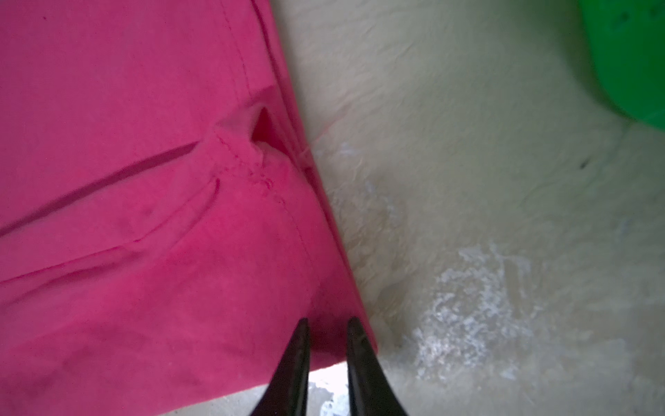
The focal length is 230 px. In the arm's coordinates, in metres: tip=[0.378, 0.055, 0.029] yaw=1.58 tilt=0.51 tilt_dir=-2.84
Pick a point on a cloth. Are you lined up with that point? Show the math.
Cloth: pixel (171, 250)
Where the gripper would land: (327, 334)
Gap right in the image ≈ -0.070 m
Gap up in the image ≈ 0.033 m
Image right, in the arm's axes = (cos(yaw), sin(yaw)) = (cos(1.58), sin(1.58)) = (-0.009, 1.000)
Image up, in the arm's axes = (-sin(yaw), cos(yaw)) = (-1.000, -0.009)
Move = gap right × image right + gap up × image up = -0.070 × (-0.009, 1.000) + 0.033 × (-1.000, -0.009) = (-0.032, -0.070) m
Goal = tip + move = (0.378, 0.055) + (-0.032, -0.070) = (0.346, -0.015) m
Length of the move = √((-0.032)² + (-0.070)²) = 0.077 m
Lined up (within 0.02 m)? 0.077 ≥ 0.02, so no
